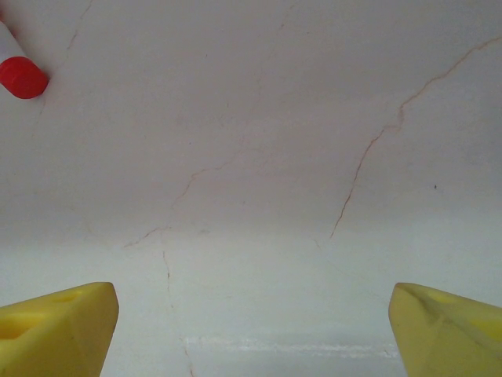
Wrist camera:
**Question:** In the wrist cam view, is the red cap up or down from where the gripper points, and by how much? Give it in millimeters. Tell me briefly.
**Answer:** 41 millimetres up in the tool frame.

**Question:** How far must the arm move sideways so the gripper is aligned with the red cap? Give it in millimeters. Tell me briefly.
**Answer:** 187 millimetres to the left or so.

**Question:** The red cap — how far ahead of the fingertips along the approach axis? Give it in millimeters. Tell me briefly.
**Answer:** 189 millimetres along the approach axis.

